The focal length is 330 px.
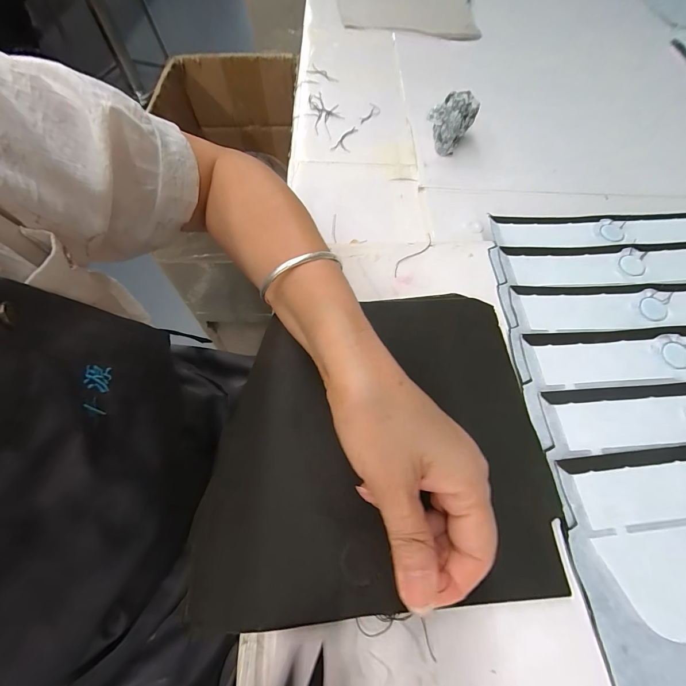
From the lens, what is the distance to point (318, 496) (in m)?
0.207

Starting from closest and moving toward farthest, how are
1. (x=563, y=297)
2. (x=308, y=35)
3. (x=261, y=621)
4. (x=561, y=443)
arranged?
(x=261, y=621) → (x=561, y=443) → (x=563, y=297) → (x=308, y=35)

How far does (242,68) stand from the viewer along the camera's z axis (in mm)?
604

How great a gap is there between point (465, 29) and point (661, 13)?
38.7 cm

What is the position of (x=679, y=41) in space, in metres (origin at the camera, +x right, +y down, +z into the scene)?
(0.555, -0.498, 0.548)

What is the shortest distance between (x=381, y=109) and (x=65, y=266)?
1.345 feet

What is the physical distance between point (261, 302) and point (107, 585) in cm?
50.9

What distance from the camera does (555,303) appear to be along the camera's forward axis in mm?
277

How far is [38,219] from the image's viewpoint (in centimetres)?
19.4

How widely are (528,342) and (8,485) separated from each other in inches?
13.14

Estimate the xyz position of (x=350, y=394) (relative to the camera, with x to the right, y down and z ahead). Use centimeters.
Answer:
(0.4, 2.6, 16.6)

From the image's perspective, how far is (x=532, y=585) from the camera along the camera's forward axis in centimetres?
19.0

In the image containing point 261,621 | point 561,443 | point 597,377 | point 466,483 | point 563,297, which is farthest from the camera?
point 563,297

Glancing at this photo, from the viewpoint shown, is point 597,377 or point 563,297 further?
point 563,297

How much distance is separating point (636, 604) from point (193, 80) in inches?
34.15

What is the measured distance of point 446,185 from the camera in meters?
0.380

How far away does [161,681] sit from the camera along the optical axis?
1.044 ft

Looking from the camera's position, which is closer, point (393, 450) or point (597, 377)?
point (393, 450)

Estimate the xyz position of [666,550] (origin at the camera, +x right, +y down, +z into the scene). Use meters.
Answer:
(0.194, 0.124, 0.199)

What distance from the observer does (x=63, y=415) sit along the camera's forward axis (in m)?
0.189

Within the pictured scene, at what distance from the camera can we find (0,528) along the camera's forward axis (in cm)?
16.7

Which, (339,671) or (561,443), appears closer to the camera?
(339,671)

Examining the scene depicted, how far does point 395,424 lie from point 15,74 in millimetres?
280
